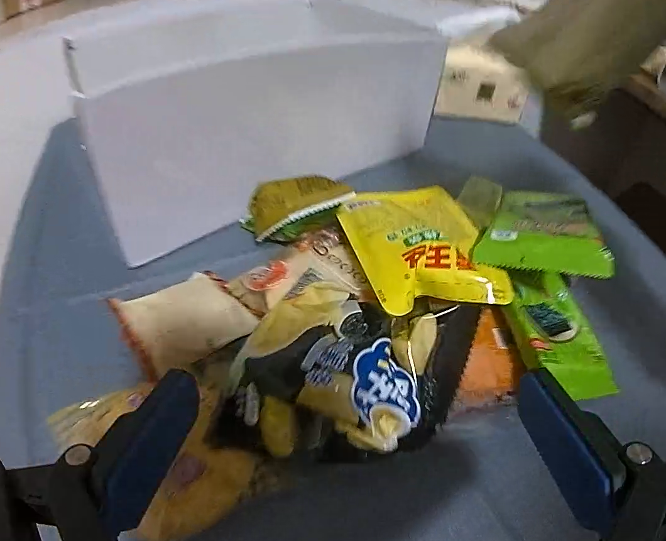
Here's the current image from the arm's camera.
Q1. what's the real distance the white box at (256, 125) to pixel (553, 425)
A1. roughly 21.3 cm

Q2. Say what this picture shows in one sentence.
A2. A pile of colorful snack packets lies on a grey-blue surface between two gripper fingers, with a white box behind it.

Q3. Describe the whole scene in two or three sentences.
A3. Several packaged snacks in black, yellow, green, orange and pale wrappers are heaped on a grey-blue tabletop. A large white open box stands behind them, and a smaller cream-colored box-like object is in the background. Two dark gripper fingers reach in from the bottom corners, and a blurry olive-colored object is at the top right.

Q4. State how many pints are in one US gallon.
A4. 8 pints

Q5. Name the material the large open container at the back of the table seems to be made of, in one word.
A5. Cardboard

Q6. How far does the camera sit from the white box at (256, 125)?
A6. roughly 21.9 cm

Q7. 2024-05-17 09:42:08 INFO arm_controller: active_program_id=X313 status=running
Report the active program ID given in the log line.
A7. X313

